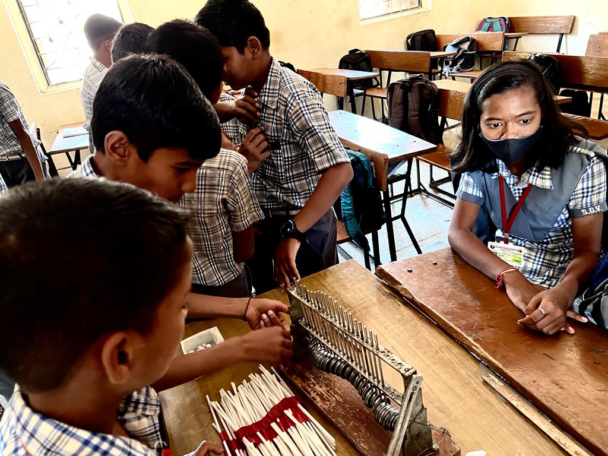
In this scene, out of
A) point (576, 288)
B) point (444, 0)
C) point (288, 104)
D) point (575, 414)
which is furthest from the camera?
point (444, 0)

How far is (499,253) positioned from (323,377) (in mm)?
950

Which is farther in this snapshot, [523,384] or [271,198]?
[271,198]

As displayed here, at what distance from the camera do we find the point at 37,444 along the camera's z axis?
64cm

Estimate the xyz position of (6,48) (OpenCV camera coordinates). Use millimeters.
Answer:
(-3830, -2303, 5398)

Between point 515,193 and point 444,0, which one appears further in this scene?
point 444,0

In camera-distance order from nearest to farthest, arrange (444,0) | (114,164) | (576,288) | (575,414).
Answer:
(575,414) < (114,164) < (576,288) < (444,0)

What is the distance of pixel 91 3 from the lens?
562 cm

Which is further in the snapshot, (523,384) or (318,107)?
(318,107)

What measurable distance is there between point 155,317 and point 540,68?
5.65 feet

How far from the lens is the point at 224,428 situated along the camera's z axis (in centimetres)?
101

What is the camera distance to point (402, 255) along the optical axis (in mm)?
3682

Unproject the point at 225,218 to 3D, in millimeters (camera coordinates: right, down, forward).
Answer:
(-282, -33, 1507)

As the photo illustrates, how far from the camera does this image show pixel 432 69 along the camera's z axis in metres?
6.94

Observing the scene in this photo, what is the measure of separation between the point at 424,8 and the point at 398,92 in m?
4.94

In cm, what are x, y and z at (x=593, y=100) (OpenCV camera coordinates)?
(506, -224, 734)

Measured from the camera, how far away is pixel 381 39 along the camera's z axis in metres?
7.73

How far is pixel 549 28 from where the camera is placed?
25.9 feet

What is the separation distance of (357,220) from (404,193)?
48.9 inches

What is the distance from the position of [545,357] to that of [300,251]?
1.12 meters

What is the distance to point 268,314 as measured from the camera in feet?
4.21

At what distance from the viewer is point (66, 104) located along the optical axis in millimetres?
5906

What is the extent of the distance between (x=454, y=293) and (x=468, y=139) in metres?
0.74
